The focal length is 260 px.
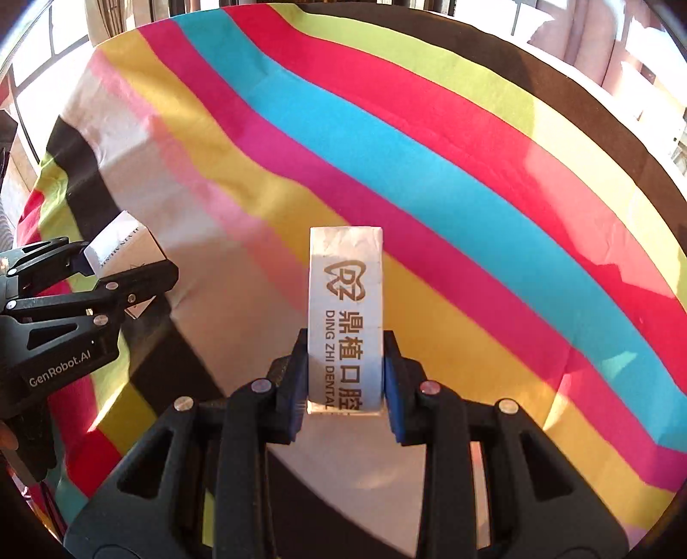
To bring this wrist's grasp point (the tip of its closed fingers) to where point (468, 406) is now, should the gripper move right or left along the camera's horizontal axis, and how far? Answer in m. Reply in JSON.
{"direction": "right", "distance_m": 0.037}

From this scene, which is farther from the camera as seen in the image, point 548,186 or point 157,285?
point 548,186

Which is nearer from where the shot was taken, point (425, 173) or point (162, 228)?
point (162, 228)

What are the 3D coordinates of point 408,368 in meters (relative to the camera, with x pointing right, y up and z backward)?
(0.022, -0.035, -0.088)

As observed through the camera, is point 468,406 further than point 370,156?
No

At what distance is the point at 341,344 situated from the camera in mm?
96

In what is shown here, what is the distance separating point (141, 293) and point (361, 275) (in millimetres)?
114

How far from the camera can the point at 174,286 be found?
0.126m

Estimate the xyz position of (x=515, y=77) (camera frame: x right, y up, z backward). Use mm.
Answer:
(164, 189, -165)

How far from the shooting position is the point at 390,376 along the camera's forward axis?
8.6 centimetres

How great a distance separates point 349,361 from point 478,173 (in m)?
0.180

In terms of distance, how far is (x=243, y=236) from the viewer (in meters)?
0.145

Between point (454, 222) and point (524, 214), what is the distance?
0.070 meters

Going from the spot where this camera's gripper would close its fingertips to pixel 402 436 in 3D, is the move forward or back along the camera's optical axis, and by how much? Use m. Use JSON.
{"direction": "back", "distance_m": 0.067}

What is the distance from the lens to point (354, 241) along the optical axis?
4.12 inches

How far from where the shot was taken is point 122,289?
9.5 centimetres

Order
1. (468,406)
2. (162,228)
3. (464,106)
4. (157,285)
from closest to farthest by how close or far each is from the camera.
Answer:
(468,406) < (157,285) < (162,228) < (464,106)

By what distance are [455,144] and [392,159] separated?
64 millimetres

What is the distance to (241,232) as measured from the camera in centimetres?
14.6

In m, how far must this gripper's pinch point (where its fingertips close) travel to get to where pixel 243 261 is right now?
0.072

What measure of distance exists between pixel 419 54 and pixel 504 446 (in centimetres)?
30.9

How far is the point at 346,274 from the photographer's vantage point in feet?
0.334

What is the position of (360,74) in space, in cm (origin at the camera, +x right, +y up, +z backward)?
(1.5, 20.9, -22.4)

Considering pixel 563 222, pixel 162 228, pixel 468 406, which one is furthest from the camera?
pixel 563 222

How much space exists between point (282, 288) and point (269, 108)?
19.6cm

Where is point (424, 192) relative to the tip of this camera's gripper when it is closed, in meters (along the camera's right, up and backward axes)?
(0.055, 0.093, -0.048)

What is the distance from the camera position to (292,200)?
0.546ft
